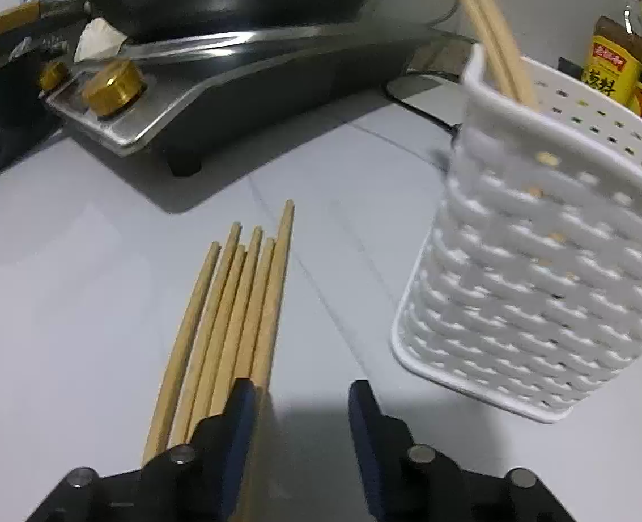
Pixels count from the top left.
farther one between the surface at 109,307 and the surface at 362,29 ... the surface at 362,29
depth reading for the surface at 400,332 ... 144 millimeters
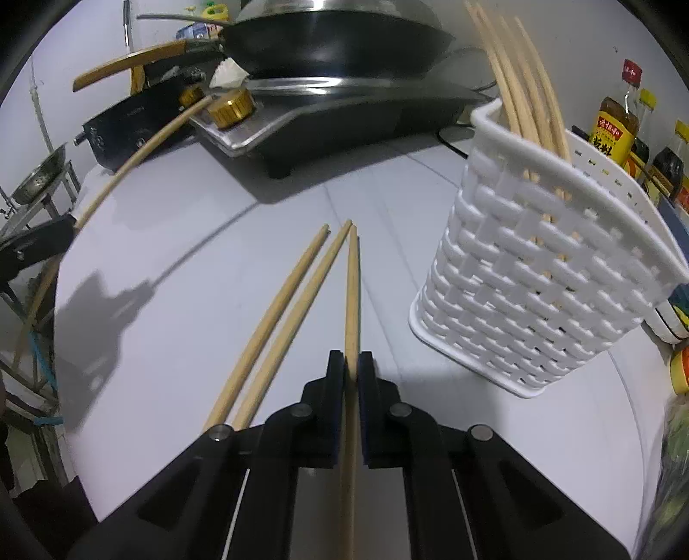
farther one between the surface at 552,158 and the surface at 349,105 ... the surface at 349,105
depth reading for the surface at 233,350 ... 137 millimeters
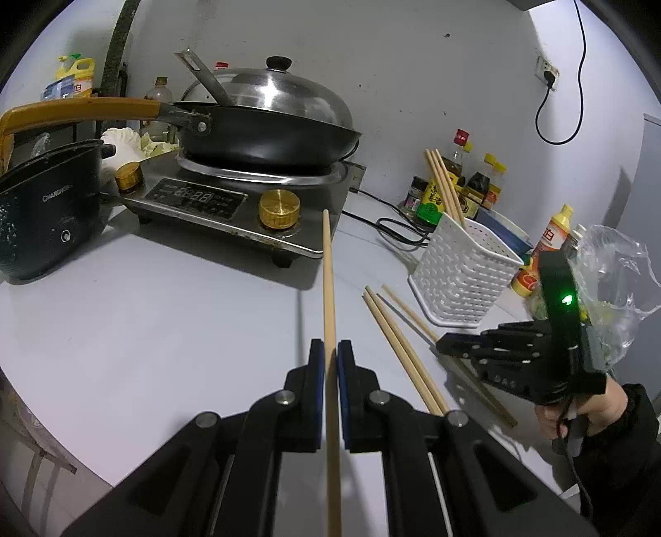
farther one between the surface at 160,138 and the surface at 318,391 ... the surface at 160,138
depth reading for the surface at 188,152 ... 295 millimeters
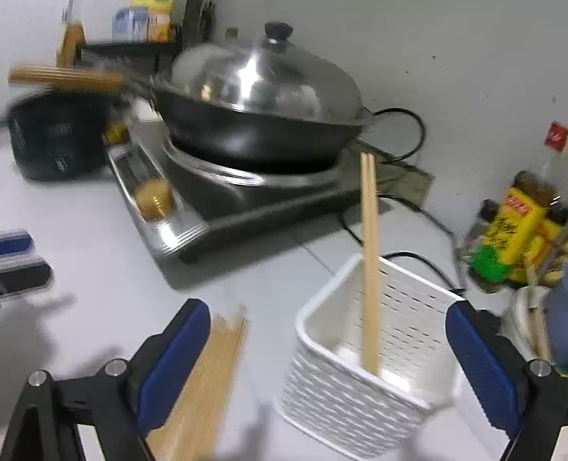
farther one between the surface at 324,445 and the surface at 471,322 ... the surface at 324,445
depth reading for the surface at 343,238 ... 452 millimeters
